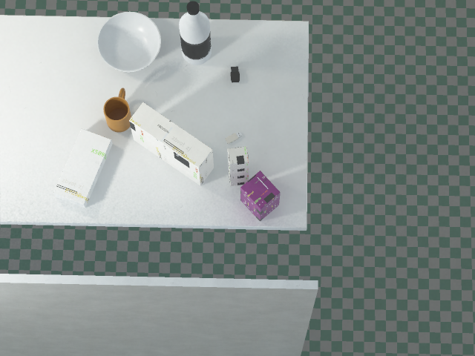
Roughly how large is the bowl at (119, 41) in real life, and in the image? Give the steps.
Physical span ≈ 16.3 cm
Opposite edges: (96, 41), (160, 41)
Apparent span = 160 - 96 = 64 px
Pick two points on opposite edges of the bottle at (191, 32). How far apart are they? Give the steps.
Physical span ≈ 7.5 cm
Opposite edges: (179, 33), (210, 32)
Apparent span = √((210 - 179)² + (33 - 32)²) = 31 px
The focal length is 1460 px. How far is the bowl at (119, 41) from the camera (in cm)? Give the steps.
Distance = focal length × physical span / apparent span = 1460 × 16.3 / 64 = 371.8 cm
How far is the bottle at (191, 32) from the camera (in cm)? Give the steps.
Distance = focal length × physical span / apparent span = 1460 × 7.5 / 31 = 353.2 cm
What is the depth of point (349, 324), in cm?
438.7
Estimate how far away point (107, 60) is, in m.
3.729
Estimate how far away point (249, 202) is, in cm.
359.0
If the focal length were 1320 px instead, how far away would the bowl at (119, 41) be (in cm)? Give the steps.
Distance = focal length × physical span / apparent span = 1320 × 16.3 / 64 = 336.2 cm
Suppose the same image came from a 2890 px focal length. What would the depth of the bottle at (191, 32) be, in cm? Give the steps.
Distance = focal length × physical span / apparent span = 2890 × 7.5 / 31 = 699.2 cm
